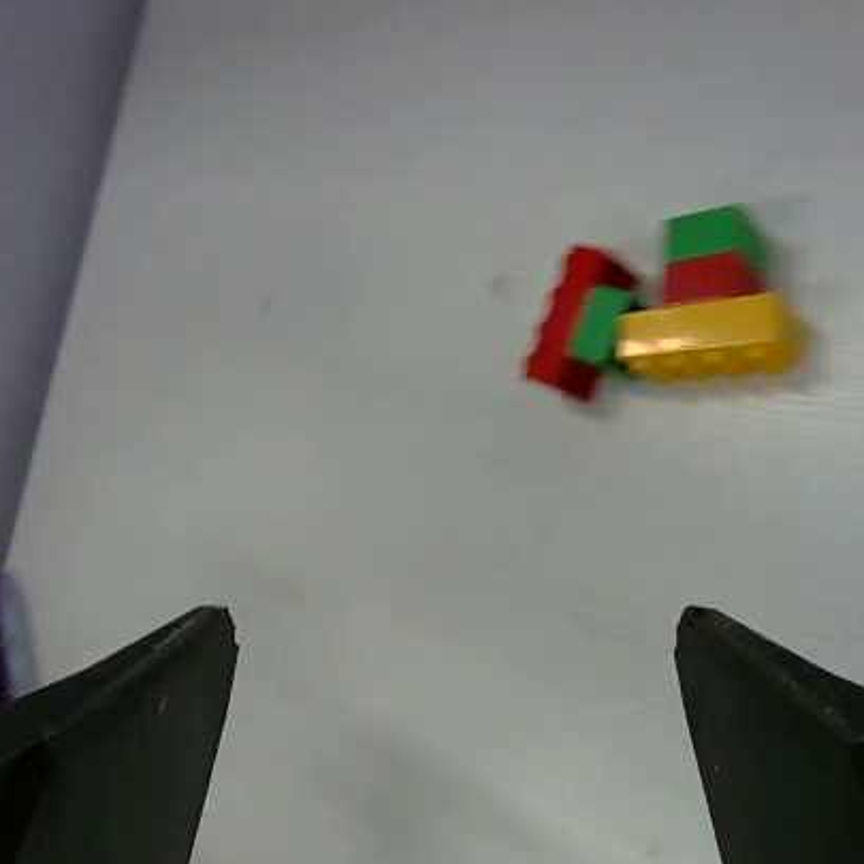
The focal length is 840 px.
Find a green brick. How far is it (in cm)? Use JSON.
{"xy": [717, 231], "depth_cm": 32.6}
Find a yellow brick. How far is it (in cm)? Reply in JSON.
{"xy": [745, 333], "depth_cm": 31.1}
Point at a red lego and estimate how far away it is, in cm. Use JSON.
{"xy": [717, 276], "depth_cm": 32.3}
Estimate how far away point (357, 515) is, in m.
0.473
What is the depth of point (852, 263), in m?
0.321
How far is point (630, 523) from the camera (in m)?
0.366
